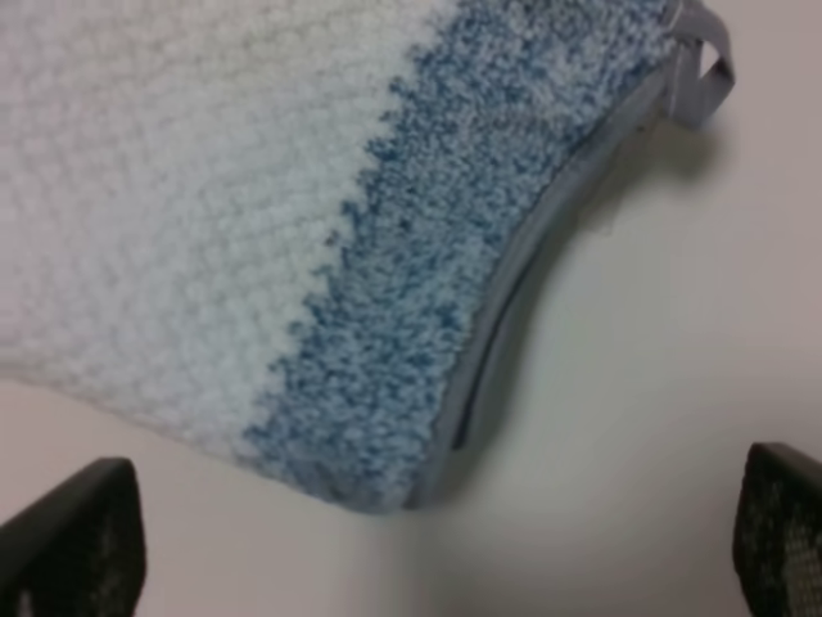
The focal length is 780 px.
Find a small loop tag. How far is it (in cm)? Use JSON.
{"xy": [695, 97], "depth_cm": 18.0}
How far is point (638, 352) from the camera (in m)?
0.238
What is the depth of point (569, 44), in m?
0.179
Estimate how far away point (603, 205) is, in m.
0.227
